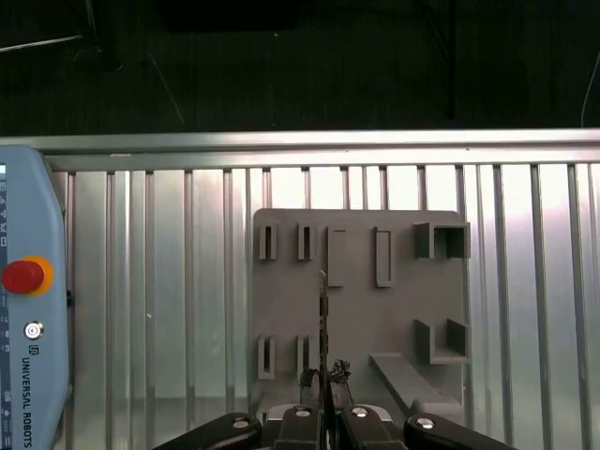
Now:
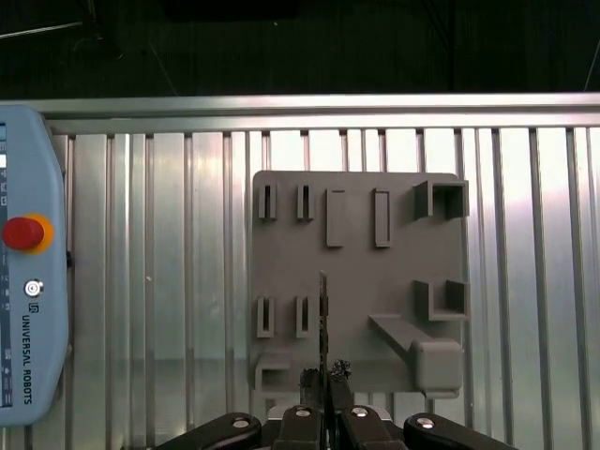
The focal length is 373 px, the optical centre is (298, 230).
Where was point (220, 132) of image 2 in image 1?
[221, 169]
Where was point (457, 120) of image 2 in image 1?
[458, 156]
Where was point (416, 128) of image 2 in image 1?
[418, 165]
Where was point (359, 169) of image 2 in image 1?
[360, 205]
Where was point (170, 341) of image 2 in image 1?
[170, 379]
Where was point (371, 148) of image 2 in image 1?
[372, 184]
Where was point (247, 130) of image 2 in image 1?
[247, 167]
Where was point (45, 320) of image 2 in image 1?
[45, 362]
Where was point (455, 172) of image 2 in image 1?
[456, 208]
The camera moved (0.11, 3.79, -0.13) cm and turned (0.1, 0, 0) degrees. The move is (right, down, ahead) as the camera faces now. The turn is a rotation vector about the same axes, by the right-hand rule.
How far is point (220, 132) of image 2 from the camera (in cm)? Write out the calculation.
In image 1: (221, 169)
Lens distortion: small
Corrected for the turn = (221, 169) rotated by (-0.1, 0, 0) degrees = (221, 170)
Parallax in y = 170 - 132 = 38 px
Pixels from centre = 170 - 230 = -60 px
Depth = (focal length × move down - pixels from centre × move ahead) / parallax = (373 × 3.79 - (-60) × (-0.13)) / 38 = (1413.67 - 7.8) / 38 = 1405.87 / 38 = 37.0 cm
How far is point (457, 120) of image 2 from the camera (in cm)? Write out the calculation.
In image 1: (458, 156)
Lens distortion: small
Corrected for the turn = (458, 156) rotated by (-0.1, 0, 0) degrees = (458, 157)
Parallax in y = 157 - 120 = 37 px
Pixels from centre = 157 - 230 = -73 px
Depth = (focal length × move down - pixels from centre × move ahead) / parallax = (373 × 3.79 - (-73) × (-0.13)) / 37 = (1413.67 - 9.49) / 37 = 1404.18 / 37 = 38.0 cm
